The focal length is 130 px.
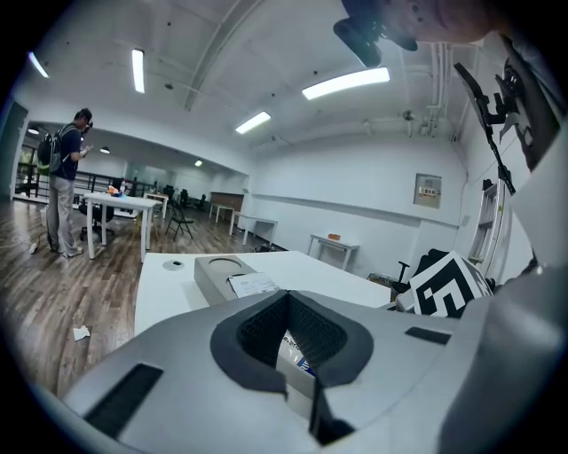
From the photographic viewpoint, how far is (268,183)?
417.3cm

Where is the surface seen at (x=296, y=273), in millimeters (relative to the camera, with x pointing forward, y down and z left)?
(532, 197, -43)

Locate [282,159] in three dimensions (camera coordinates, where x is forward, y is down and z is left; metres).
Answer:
(3.835, -2.022, 0.112)

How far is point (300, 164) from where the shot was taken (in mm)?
3393

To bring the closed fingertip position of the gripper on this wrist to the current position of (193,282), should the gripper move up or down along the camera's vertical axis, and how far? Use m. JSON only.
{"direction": "down", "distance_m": 0.091}

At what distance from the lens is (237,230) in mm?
4550

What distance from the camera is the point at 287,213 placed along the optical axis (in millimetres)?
3659

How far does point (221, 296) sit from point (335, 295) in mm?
362

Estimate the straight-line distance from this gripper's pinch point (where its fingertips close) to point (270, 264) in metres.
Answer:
0.467

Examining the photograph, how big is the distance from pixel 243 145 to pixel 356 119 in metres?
3.661

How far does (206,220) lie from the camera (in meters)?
4.901

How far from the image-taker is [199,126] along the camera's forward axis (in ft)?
9.985

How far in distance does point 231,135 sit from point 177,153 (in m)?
2.588

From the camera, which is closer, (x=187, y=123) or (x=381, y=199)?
(x=381, y=199)

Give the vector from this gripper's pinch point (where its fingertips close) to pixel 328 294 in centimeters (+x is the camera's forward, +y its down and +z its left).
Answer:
(29.3, 17.5, -13.1)

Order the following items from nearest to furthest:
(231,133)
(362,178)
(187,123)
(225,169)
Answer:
(362,178) < (187,123) < (231,133) < (225,169)

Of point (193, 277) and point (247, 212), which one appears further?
point (247, 212)

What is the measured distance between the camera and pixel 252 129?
344.9 cm

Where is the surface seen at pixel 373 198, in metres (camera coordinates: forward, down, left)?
(2.210, -0.508, -1.601)

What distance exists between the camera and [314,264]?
69.6cm

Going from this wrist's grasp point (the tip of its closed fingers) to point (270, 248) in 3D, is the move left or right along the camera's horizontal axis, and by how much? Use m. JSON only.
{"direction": "left", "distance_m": 0.373}

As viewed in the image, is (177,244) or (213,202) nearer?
(177,244)

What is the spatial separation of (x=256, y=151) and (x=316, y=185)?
3.005 m

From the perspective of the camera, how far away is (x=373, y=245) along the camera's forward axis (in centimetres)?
221.6

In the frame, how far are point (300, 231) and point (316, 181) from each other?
4.223ft

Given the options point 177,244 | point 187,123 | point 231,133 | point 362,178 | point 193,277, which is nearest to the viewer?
point 193,277

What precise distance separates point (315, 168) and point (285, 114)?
152.1 centimetres
